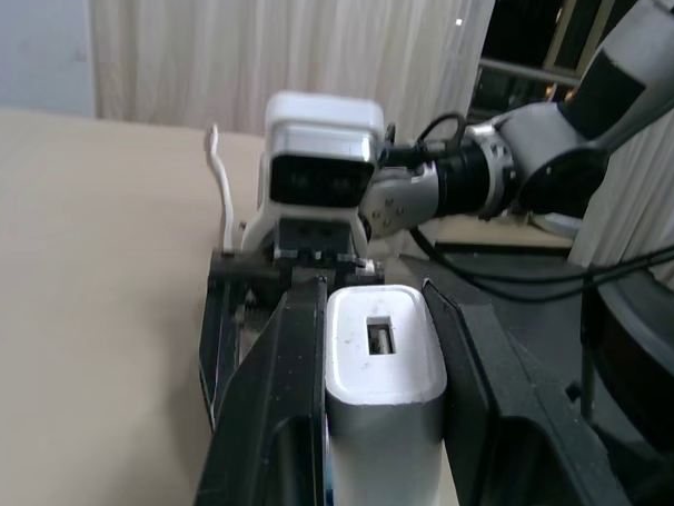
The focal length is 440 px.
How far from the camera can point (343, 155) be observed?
168 mm

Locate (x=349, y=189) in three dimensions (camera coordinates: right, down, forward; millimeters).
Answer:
(5, -26, 184)

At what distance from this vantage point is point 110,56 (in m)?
1.111

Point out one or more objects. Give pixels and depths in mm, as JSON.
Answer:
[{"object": "white charger", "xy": [380, 364], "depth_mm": 78}]

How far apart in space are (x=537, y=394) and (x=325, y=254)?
140mm

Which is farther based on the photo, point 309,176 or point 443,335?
point 309,176

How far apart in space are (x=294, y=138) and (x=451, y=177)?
0.545 ft

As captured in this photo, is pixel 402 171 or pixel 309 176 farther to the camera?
pixel 402 171

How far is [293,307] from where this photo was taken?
3.23 inches

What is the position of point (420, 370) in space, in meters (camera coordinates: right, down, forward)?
(0.015, 0.021, 0.077)

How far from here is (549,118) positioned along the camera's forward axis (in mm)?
317

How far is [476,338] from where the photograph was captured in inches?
2.80

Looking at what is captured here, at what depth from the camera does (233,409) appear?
61 mm

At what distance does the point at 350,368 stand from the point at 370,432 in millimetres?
11

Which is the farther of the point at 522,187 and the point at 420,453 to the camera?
the point at 522,187

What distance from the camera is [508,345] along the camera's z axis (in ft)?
0.229

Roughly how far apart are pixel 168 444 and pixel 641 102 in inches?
13.17

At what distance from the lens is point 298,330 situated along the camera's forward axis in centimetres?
7.5
